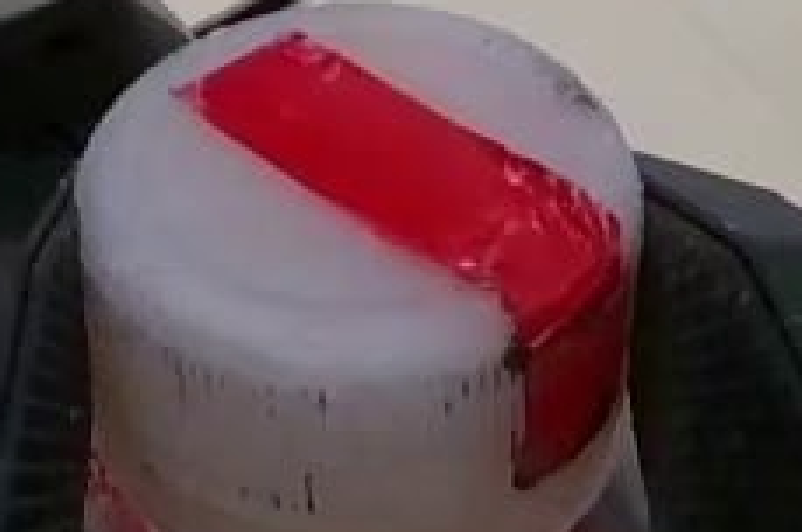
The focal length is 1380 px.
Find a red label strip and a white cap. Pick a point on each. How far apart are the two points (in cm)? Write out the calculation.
Red label strip: pixel (422, 180), depth ≈ 8.8 cm
White cap: pixel (306, 383), depth ≈ 7.9 cm
Difference across the image ≈ 1.4 cm
Depth difference = 8.8 − 7.9 = 0.9 cm
Total distance = √(difference across the image² + depth difference²) = √(1.4² + 0.9²) = 1.7 cm
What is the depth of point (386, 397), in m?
0.079
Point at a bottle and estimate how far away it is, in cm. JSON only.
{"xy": [358, 215], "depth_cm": 8.7}
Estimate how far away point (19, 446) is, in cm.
6.8
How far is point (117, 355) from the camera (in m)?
0.087
